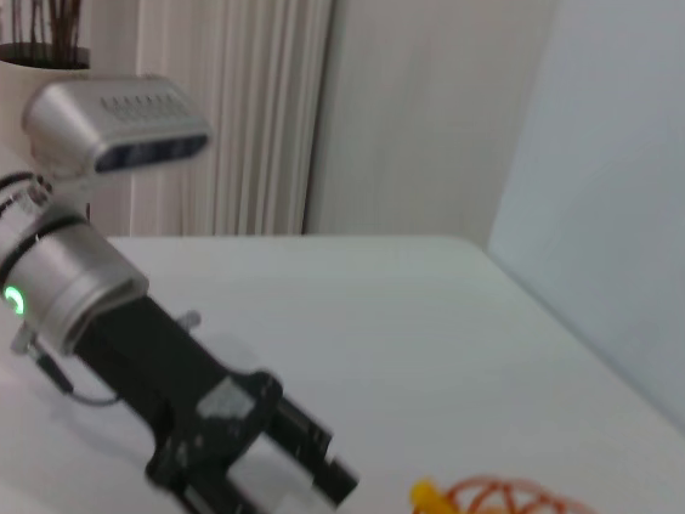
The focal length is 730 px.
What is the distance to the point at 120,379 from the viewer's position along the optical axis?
0.319 meters

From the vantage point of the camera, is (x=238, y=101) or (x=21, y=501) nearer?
(x=21, y=501)

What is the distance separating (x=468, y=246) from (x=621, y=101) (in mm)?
221

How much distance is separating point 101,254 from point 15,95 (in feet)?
5.208

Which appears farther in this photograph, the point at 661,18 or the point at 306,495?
the point at 661,18

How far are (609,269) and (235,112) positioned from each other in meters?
0.957

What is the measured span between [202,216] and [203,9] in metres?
0.414

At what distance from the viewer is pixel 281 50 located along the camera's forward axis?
4.592ft

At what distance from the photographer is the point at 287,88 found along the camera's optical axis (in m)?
1.443

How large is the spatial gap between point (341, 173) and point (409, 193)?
1.043 ft

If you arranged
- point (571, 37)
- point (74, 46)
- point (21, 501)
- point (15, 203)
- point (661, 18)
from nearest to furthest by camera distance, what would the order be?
point (15, 203) → point (21, 501) → point (661, 18) → point (571, 37) → point (74, 46)

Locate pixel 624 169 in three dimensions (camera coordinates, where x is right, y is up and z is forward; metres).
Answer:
(0.229, 0.071, 0.596)

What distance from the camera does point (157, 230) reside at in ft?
4.967

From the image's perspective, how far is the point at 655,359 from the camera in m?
0.567

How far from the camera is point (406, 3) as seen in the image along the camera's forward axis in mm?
1141

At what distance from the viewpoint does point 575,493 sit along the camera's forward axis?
443 millimetres

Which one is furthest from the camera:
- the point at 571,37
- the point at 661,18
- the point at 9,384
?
the point at 571,37

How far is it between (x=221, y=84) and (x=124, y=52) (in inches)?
9.80

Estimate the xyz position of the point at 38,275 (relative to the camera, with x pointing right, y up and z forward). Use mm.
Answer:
(-132, -8, 324)

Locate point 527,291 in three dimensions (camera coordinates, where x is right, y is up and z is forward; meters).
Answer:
(0.181, -0.033, 0.718)

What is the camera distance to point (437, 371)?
1.783ft

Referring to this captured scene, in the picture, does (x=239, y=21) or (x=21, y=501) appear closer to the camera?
(x=21, y=501)

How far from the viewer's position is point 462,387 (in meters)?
0.529
